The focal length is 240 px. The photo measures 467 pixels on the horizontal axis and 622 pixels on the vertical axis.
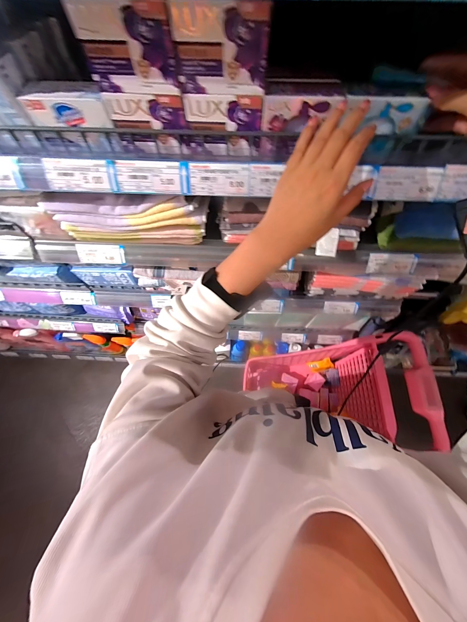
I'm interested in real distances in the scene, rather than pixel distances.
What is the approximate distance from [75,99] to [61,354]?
1.380 metres

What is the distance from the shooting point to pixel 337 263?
0.544 metres

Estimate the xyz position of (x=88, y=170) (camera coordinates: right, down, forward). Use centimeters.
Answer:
(-20.0, -19.3, 32.5)

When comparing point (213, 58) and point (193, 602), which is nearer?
point (193, 602)

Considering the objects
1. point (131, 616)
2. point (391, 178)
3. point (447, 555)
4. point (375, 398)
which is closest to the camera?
point (131, 616)

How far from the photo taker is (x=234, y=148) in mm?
310

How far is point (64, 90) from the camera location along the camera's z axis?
0.280 meters

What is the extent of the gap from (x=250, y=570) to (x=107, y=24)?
0.437 meters

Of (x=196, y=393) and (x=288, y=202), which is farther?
(x=196, y=393)

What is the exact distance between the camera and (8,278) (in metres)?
0.636

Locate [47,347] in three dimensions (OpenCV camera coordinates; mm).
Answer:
(-965, 191, 1227)

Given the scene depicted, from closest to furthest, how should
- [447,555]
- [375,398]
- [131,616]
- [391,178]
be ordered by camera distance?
[131,616] < [447,555] < [391,178] < [375,398]

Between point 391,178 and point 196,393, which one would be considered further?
point 391,178

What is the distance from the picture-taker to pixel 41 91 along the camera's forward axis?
0.921 feet

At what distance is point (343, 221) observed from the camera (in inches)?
16.53

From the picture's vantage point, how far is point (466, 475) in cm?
20.4

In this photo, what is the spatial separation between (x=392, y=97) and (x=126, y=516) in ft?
1.476

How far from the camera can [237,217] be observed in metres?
0.413

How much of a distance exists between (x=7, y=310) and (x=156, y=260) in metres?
0.762

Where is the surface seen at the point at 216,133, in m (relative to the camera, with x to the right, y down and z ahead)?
(-0.022, -0.221, 0.294)

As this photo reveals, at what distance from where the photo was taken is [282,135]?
0.962ft

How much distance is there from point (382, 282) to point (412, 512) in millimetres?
512

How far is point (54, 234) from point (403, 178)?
60.3cm
